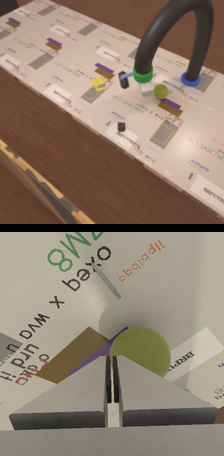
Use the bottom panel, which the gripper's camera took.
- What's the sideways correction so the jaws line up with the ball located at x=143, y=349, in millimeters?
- right by 32 mm
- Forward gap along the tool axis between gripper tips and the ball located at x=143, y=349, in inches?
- about 3.3 in
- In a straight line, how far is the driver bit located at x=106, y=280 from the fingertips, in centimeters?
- about 11.4 cm
